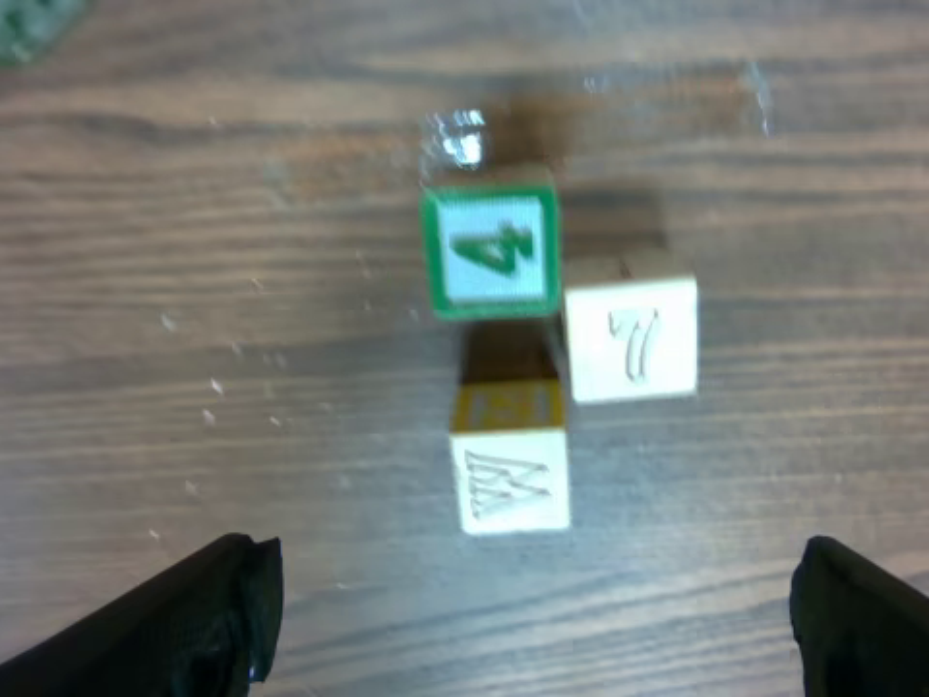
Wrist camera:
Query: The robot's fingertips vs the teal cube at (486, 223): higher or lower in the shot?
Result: Lower
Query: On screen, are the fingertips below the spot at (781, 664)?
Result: No
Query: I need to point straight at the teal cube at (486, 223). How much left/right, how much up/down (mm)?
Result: Left 5 mm, then up 36 mm
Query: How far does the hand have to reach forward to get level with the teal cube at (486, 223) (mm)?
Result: 65 mm
